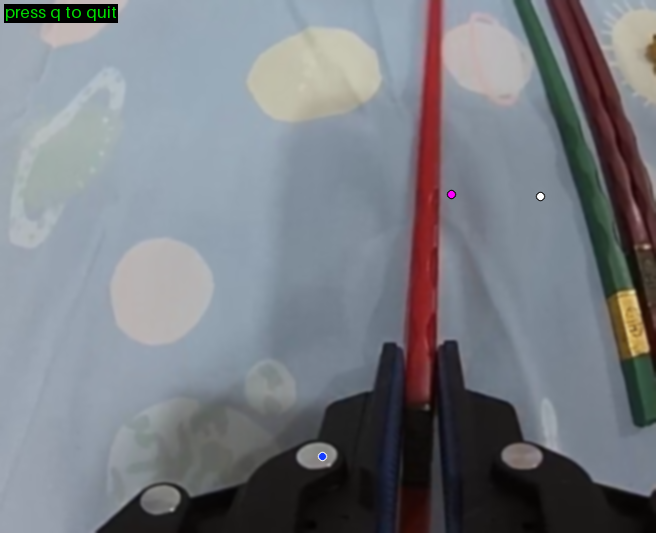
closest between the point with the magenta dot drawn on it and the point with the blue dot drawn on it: The point with the blue dot drawn on it
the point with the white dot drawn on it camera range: 0.147 m
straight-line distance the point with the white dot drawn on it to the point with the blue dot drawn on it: 0.110 m
